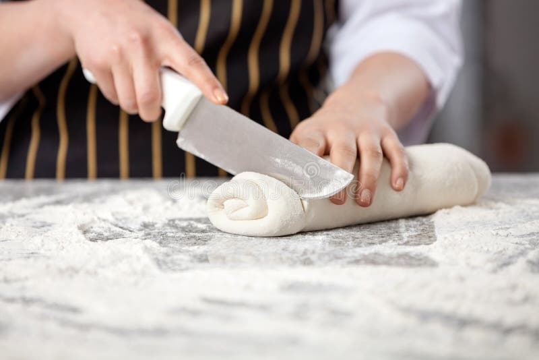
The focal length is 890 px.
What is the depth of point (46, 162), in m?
1.27
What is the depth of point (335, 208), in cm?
93.1
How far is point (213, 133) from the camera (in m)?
0.95
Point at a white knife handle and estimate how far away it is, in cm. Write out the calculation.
Position in the image: (172, 97)
Edges: (83, 69), (194, 106)
Apparent size = √((194 − 83)² + (106 − 69)²) = 117 px
Real size ≈ 12.6 cm
Depth = focal length × real size / apparent size = 890 × 12.6 / 117 = 95.8 cm
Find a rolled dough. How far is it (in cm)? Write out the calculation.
Position in the image: (298, 214)
Edges: (209, 216), (488, 176)
Apparent size = √((488 − 209)² + (216 − 176)²) = 282 px
Real size ≈ 30.1 cm
Depth = focal length × real size / apparent size = 890 × 30.1 / 282 = 95.0 cm
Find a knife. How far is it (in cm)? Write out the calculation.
Position in the image: (240, 141)
Edges: (83, 70), (339, 189)
Apparent size = √((339 − 83)² + (189 − 70)²) = 282 px
Real size ≈ 30.3 cm
Depth = focal length × real size / apparent size = 890 × 30.3 / 282 = 95.6 cm
